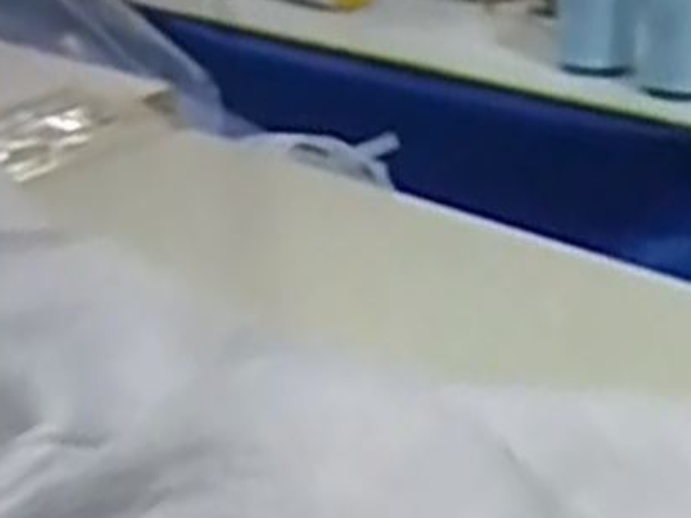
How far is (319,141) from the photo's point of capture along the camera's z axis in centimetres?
88.4

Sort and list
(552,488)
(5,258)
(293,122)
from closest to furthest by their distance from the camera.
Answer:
1. (552,488)
2. (5,258)
3. (293,122)

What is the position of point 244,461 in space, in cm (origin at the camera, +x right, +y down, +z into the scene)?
(-2.4, 4.7, 31.6)

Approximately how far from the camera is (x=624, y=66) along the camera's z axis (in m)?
0.846

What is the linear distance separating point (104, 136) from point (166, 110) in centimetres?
6.4

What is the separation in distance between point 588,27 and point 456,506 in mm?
606

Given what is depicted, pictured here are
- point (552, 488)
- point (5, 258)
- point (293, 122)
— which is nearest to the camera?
point (552, 488)

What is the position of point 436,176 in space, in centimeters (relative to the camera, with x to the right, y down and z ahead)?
(5.9, -5.4, 89.6)

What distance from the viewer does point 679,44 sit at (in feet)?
2.676

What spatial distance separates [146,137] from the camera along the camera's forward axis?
29.49 inches

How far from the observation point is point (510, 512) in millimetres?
298

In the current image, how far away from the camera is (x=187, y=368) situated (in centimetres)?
50.9

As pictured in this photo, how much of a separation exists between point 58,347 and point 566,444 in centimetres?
23.5

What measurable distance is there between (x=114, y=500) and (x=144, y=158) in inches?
16.67

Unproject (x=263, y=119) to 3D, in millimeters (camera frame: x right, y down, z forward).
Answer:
(-56, -96, 925)

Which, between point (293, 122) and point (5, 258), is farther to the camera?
point (293, 122)

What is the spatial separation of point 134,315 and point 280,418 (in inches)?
7.94

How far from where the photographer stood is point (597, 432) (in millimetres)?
311

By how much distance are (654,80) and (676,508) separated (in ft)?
1.877

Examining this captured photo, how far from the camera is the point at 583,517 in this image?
0.297m

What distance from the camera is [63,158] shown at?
72.0 cm

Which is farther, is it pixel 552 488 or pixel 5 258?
pixel 5 258
